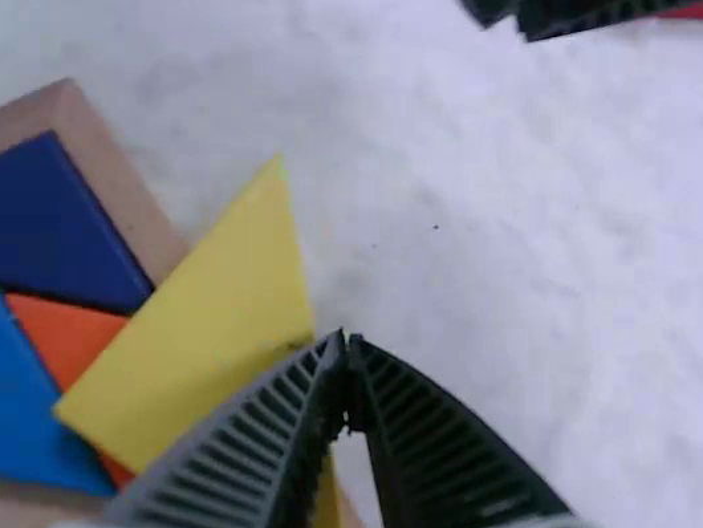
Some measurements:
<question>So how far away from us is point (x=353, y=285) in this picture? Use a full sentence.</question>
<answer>From the viewpoint of this photo, point (x=353, y=285) is 14.5 cm away.</answer>
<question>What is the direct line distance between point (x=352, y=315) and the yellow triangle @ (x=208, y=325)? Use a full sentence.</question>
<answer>The straight-line distance between point (x=352, y=315) and the yellow triangle @ (x=208, y=325) is 3.4 cm.</answer>
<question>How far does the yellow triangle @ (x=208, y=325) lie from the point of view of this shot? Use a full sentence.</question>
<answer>Along the camera's viewing axis, the yellow triangle @ (x=208, y=325) is 13.0 cm out.</answer>
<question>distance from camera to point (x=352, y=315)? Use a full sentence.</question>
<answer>The distance between the lens and point (x=352, y=315) is 14.4 cm.</answer>
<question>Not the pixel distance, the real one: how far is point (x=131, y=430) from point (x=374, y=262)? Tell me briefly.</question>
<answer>Straight-line distance, point (x=131, y=430) to point (x=374, y=262): 6.4 cm.</answer>
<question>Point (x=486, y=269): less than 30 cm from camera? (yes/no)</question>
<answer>Yes</answer>
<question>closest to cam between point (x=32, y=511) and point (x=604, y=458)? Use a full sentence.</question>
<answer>Checking point (x=32, y=511) against point (x=604, y=458), the one with less depth is point (x=32, y=511).</answer>
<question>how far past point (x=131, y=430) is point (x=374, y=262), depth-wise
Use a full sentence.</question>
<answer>The depth offset of point (x=374, y=262) relative to point (x=131, y=430) is 2.4 cm.</answer>
